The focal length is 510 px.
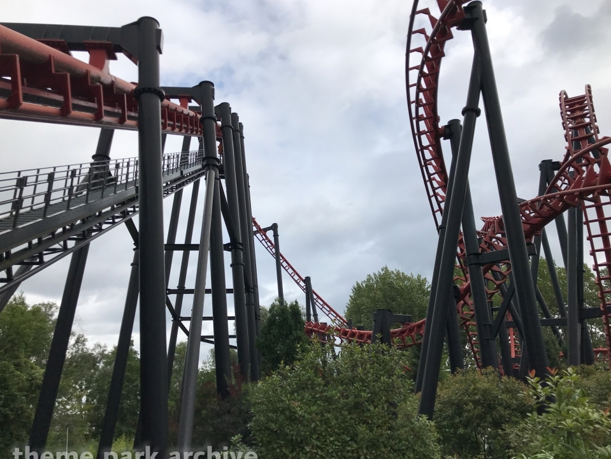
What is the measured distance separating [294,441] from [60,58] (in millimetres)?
6039

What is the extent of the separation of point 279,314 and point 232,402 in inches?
121

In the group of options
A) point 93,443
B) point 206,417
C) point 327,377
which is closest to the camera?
point 327,377

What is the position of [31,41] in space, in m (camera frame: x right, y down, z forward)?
(-3.51, -2.41, 6.56)

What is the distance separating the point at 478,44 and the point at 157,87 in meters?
5.78

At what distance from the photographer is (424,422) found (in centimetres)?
562

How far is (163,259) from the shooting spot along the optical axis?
6.19 metres

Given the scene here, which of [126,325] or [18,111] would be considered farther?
[126,325]

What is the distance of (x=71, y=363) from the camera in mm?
30342

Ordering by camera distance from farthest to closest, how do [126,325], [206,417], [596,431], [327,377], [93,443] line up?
[93,443] > [126,325] > [206,417] > [327,377] > [596,431]

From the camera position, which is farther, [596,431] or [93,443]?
[93,443]

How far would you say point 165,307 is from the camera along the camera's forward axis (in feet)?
19.4

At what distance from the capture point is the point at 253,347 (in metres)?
13.6

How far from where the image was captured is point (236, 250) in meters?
13.1

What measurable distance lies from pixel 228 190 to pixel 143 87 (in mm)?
7669

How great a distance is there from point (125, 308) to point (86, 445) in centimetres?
1574

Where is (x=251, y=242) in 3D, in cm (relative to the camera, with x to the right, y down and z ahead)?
(-197, 48, 1849)

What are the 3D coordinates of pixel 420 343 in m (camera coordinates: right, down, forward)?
(4.61, 4.58, 20.29)

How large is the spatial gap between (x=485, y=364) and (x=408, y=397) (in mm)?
5564

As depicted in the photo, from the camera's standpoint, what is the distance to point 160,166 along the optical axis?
6.51m

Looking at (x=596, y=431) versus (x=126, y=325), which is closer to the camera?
(x=596, y=431)

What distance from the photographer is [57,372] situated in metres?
9.59

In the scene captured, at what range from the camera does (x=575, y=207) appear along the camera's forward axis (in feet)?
42.4
